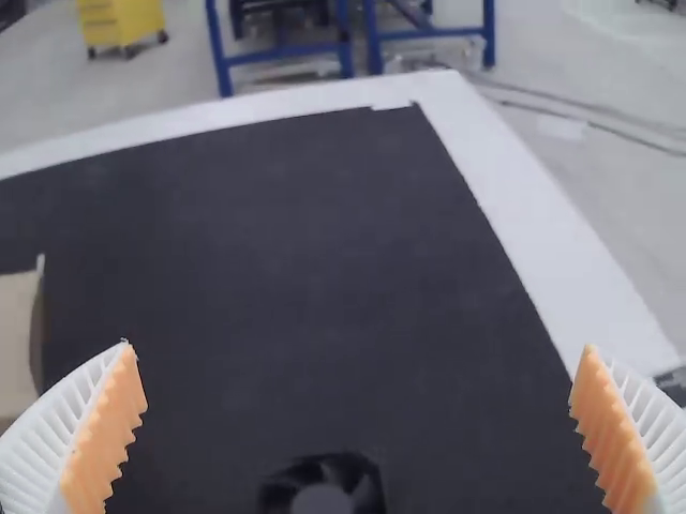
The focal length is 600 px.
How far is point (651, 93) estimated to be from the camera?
306.1 centimetres

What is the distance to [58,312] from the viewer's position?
0.606 metres

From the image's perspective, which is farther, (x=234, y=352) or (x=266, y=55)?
(x=266, y=55)

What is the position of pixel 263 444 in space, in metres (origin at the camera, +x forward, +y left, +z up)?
(0.457, 0.071, -0.142)

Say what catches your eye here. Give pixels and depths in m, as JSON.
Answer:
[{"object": "fan", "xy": [323, 487], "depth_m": 0.393}]

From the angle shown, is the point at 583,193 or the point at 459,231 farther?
the point at 583,193

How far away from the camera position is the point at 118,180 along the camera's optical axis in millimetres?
842

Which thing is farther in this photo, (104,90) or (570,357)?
(104,90)

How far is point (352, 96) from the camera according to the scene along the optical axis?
1020mm

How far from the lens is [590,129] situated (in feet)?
8.801

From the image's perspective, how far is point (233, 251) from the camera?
0.669 meters

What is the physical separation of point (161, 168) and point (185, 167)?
43 mm

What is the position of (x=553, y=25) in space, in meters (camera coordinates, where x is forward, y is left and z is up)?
(4.198, -1.661, 2.015)

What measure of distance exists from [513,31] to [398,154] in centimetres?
377.5

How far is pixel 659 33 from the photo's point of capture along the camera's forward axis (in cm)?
422.1

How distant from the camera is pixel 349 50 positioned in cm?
294.7

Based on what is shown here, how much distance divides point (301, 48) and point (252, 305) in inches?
106.21

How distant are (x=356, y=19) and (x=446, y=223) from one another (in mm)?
3380
